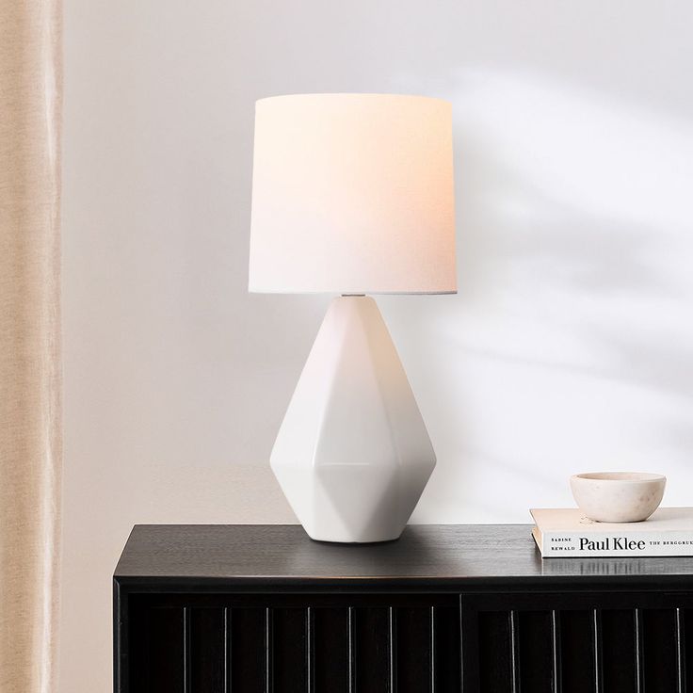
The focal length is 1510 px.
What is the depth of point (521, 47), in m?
2.05
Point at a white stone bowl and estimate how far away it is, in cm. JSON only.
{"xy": [618, 495], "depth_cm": 178.1}
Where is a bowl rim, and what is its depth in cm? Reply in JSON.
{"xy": [620, 476], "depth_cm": 187.0}
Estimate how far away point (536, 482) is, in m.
2.06
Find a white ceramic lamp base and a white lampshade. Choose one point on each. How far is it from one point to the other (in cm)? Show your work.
White ceramic lamp base: pixel (353, 433), depth ~ 178.7 cm
White lampshade: pixel (352, 196), depth ~ 172.7 cm
Offset in the image plane ~ 27.5 cm
Depth offset = 178.7 - 172.7 = 6.0 cm
Distance = sqrt(offset in the image plane**2 + depth offset**2) = sqrt(27.5**2 + 6.0**2) = 28.1 cm
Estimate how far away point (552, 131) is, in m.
2.05
